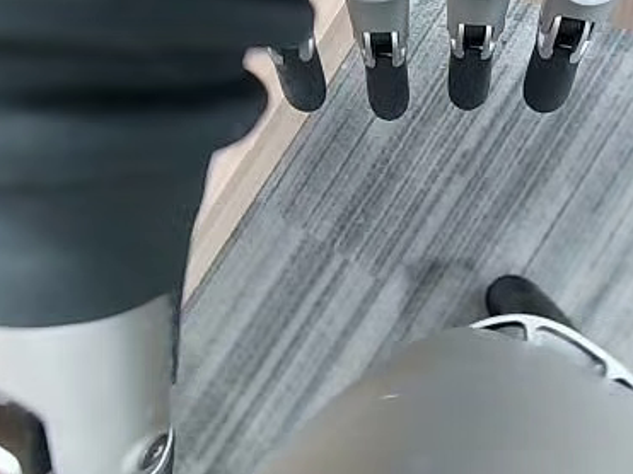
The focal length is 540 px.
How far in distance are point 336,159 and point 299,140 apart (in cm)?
5.9

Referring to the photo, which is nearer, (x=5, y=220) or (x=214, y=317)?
(x=5, y=220)

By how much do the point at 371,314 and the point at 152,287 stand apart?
58.8cm

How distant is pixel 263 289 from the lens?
0.689 metres

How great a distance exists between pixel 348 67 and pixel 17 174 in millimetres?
695

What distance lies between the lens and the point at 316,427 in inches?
7.34

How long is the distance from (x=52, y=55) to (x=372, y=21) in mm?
112

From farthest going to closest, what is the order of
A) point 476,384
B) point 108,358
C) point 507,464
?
point 476,384 → point 507,464 → point 108,358

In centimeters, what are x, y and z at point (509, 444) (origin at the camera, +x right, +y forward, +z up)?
(5.5, 15.2, -6.0)

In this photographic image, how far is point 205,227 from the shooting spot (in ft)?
2.177

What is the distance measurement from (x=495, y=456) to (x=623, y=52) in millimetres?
628

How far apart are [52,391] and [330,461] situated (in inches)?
4.25

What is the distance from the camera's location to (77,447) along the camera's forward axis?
0.082m

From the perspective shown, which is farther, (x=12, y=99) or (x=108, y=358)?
(x=108, y=358)

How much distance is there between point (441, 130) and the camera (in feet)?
2.158

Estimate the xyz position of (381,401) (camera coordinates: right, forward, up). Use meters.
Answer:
(0.022, 0.182, -0.056)

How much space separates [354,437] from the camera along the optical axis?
0.167 m

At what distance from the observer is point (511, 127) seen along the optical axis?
0.634 meters

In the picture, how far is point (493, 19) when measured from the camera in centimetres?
14.5

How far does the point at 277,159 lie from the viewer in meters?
0.707

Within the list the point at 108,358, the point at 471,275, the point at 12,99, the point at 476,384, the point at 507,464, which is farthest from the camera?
the point at 471,275

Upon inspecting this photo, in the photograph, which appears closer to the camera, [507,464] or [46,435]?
[46,435]

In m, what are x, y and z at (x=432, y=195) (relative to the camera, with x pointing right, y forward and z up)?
(0.142, 0.648, 0.051)
